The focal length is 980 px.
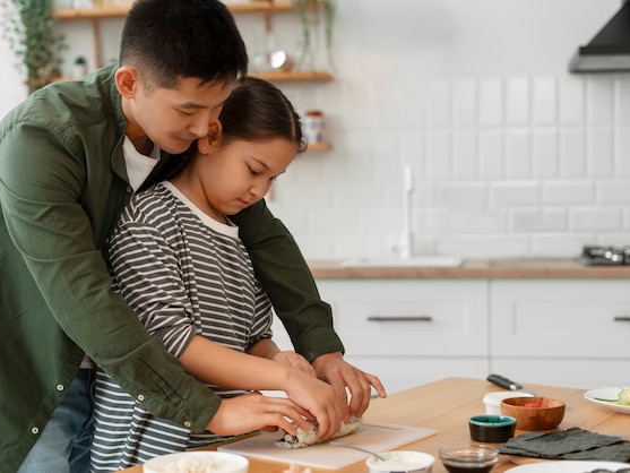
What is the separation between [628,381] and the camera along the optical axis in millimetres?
3391

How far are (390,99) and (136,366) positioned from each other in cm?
290

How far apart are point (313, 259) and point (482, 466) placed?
2985 mm

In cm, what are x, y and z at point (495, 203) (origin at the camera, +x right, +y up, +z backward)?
(77, 14, -415)

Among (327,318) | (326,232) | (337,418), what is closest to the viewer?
(337,418)

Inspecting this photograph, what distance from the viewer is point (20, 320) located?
169 cm

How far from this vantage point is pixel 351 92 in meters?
4.26

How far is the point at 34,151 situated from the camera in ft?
5.14

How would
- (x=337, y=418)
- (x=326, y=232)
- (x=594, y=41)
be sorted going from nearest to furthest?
(x=337, y=418)
(x=594, y=41)
(x=326, y=232)

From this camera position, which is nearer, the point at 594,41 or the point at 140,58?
the point at 140,58

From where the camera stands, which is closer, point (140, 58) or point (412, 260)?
point (140, 58)

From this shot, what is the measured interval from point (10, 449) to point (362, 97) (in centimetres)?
285

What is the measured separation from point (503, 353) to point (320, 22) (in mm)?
1674

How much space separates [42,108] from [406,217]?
2.63 meters

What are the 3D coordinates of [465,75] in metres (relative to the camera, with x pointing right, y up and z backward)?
(0.64, 0.69, -4.17)

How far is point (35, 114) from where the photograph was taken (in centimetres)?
161

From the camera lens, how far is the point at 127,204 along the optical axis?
5.72ft

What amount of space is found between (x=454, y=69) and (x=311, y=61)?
2.01 feet

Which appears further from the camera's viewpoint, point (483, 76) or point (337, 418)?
point (483, 76)

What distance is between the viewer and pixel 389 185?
424 cm

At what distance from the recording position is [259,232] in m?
2.01

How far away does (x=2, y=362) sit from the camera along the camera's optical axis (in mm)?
1684

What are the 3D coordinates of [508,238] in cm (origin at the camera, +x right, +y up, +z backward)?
(82, -1, -415)
